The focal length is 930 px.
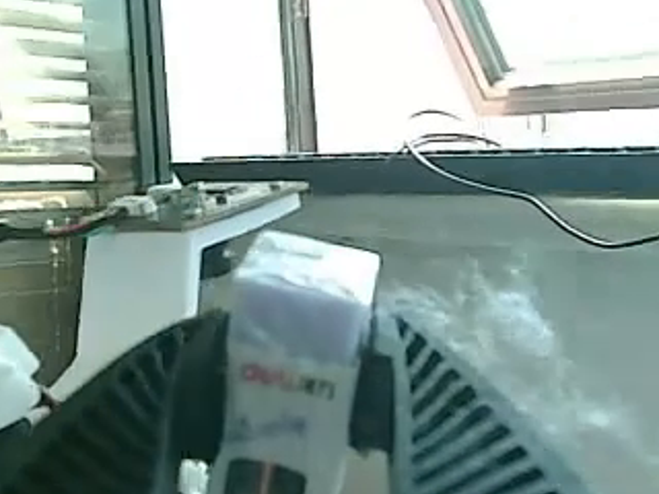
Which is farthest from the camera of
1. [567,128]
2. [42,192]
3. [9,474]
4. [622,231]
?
[567,128]

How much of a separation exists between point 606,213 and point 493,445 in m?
0.42

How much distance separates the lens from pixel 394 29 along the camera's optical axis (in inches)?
42.09

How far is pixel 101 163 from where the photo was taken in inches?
33.53

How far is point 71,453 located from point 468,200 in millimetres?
498

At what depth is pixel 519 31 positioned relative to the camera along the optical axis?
0.99m

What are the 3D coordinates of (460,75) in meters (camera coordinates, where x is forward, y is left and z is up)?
(1.058, -0.152, 0.199)

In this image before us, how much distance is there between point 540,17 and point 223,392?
920mm

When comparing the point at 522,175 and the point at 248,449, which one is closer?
the point at 248,449

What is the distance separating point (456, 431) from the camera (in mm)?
103

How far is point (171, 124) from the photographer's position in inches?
35.09

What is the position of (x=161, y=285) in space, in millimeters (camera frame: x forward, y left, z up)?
(202, 36, -8)

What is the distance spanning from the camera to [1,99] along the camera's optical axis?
798mm

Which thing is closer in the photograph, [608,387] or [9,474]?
[9,474]

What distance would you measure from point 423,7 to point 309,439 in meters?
1.02

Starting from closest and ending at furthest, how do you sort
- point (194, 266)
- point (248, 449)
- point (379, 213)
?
point (248, 449) < point (194, 266) < point (379, 213)

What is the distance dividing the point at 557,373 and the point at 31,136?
502 millimetres

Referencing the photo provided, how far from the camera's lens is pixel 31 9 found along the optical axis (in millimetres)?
815

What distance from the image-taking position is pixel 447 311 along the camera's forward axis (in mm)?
613

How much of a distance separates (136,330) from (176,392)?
98 mm

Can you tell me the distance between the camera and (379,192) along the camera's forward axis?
2.089 ft

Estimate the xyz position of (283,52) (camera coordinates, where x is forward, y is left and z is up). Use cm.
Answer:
(98.7, 5.0, 21.0)

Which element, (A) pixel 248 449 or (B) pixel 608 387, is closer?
(A) pixel 248 449
